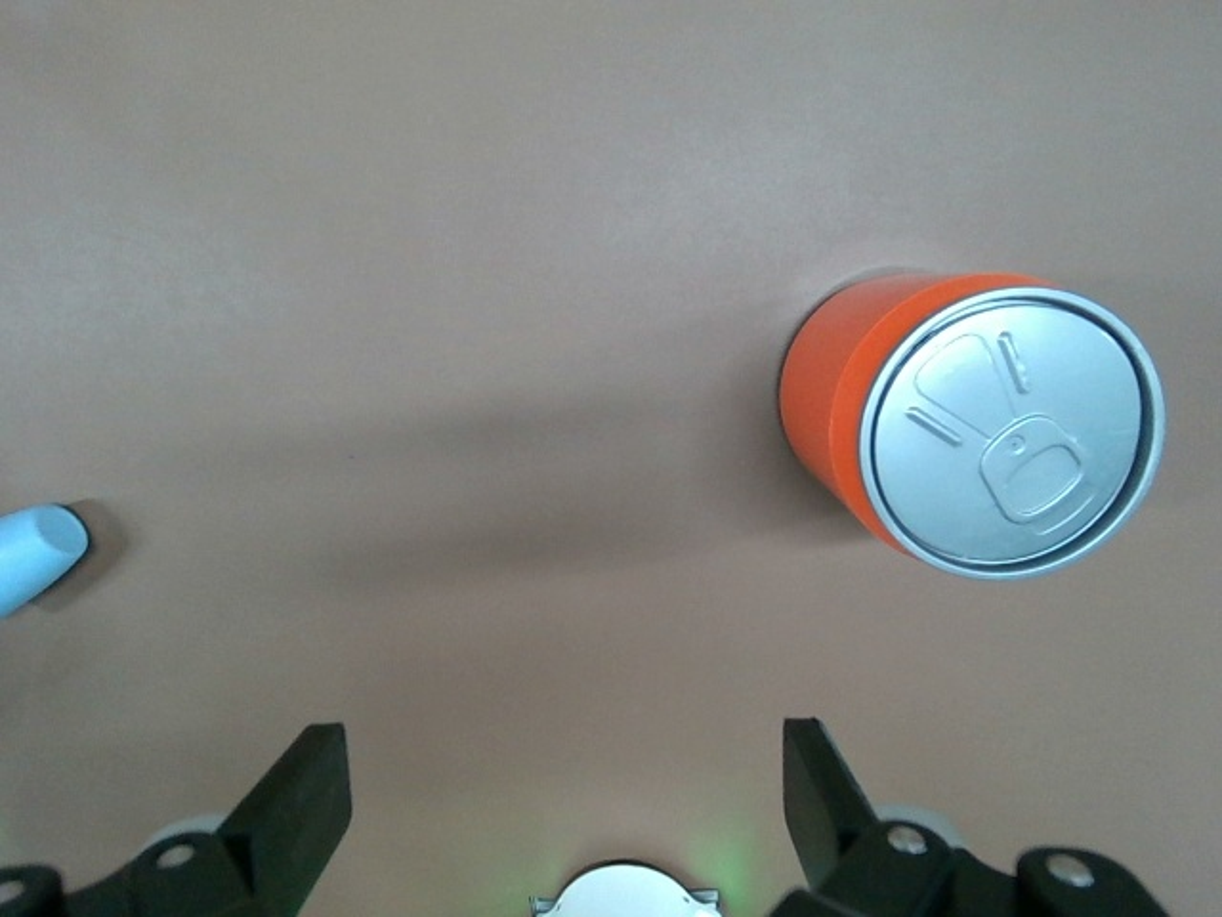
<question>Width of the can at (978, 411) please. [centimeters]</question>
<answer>approx. 16.9 cm</answer>
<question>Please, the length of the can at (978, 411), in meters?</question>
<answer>approx. 0.238 m</answer>
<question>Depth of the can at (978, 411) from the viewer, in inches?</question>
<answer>approx. 15.8 in</answer>
